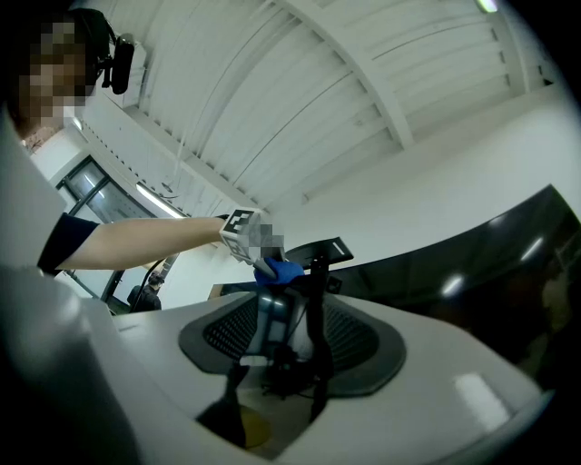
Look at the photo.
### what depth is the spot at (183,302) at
76.4 inches

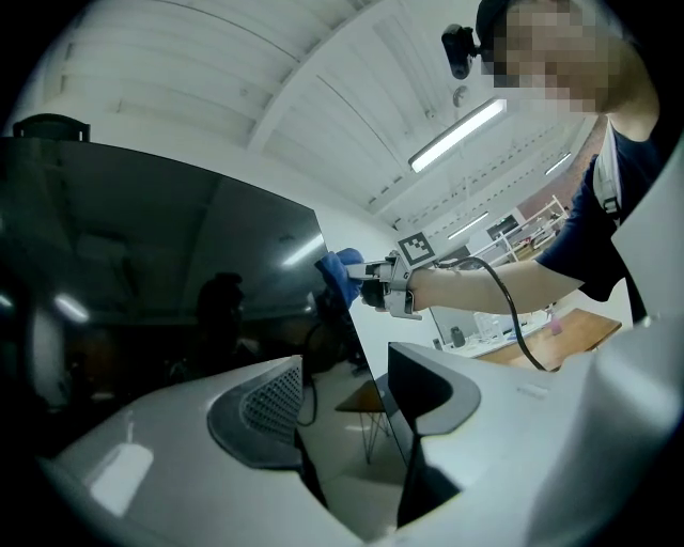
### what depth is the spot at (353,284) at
12.4 inches

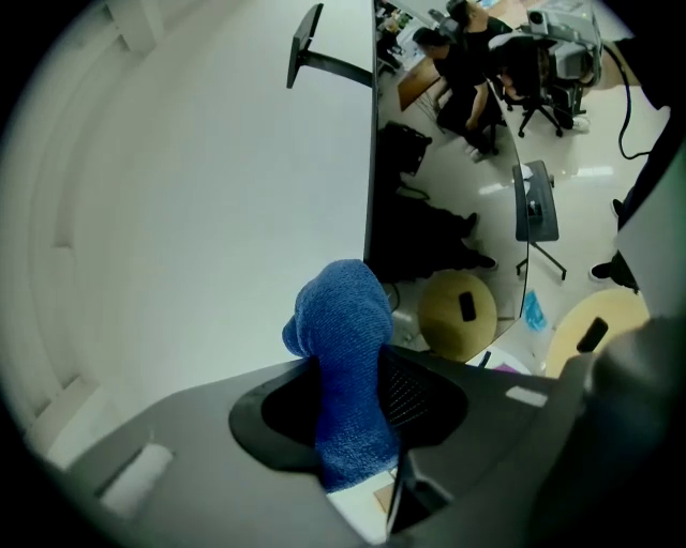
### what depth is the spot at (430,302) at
40.1 inches

